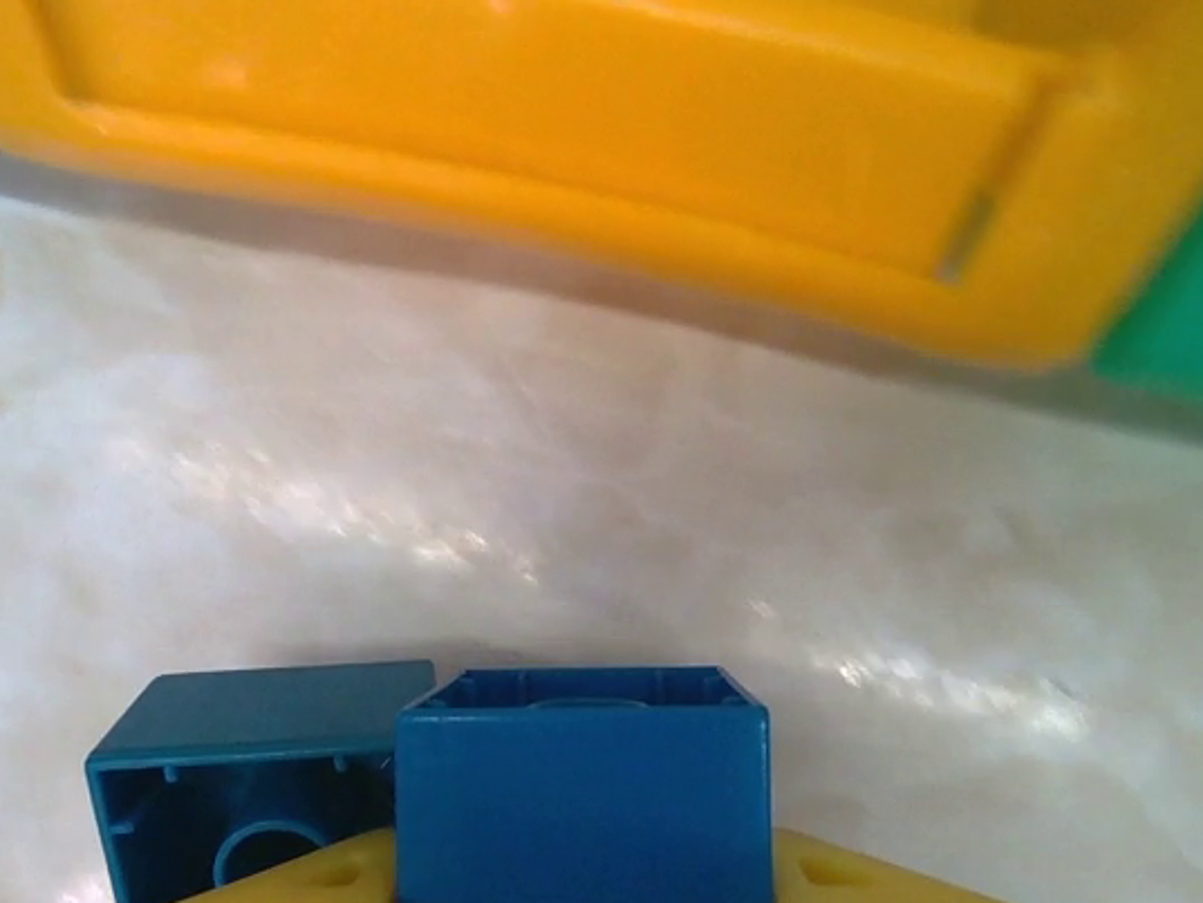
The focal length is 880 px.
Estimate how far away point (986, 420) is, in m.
0.116
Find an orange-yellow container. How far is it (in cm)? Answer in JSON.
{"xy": [959, 175], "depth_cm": 7.7}
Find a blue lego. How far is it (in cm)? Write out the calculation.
Location: (585, 807)
Edges: (397, 869), (771, 869)
Apparent size = 771 - 397 = 374 px
Real size ≈ 3.3 cm
Depth = focal length * real size / apparent size = 880 * 3.3 / 374 = 7.8 cm
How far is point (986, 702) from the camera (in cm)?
11.6
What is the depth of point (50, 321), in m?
0.125
